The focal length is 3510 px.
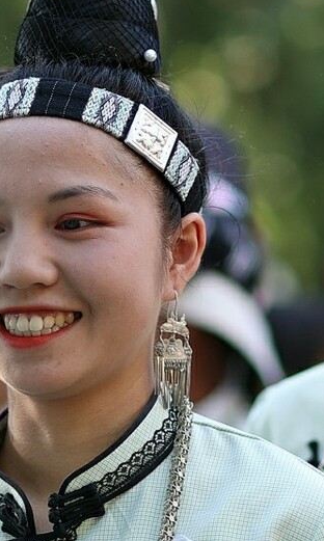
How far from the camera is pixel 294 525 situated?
5.87 metres

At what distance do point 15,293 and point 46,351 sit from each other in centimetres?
12

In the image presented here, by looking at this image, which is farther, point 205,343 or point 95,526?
point 205,343

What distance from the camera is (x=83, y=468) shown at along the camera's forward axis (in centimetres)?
622

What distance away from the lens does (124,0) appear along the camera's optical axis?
6790 mm

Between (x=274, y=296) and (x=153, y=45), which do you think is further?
(x=274, y=296)

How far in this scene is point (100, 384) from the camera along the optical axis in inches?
246

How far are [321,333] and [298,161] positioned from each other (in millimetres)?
12977

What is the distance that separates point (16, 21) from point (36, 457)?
651 inches

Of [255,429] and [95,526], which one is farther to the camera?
[255,429]

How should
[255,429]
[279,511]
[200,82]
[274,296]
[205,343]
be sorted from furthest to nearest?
[200,82] → [274,296] → [205,343] → [255,429] → [279,511]

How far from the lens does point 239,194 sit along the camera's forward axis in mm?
9558

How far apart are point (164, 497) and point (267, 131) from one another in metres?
20.1

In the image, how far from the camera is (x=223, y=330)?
967 centimetres

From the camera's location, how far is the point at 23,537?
6.23 metres

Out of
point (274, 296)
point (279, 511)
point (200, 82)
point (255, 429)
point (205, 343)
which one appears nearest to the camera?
point (279, 511)

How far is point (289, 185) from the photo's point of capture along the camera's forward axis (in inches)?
1035

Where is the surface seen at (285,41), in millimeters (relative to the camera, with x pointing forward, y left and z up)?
(25318, -886, 1653)

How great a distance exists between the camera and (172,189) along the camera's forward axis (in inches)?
259

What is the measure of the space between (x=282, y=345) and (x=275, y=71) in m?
13.1

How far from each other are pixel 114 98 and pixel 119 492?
776mm

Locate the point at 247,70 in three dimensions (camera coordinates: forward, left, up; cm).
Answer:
(2598, -63, 148)

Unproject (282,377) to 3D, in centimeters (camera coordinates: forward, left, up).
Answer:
(1125, -39, -34)
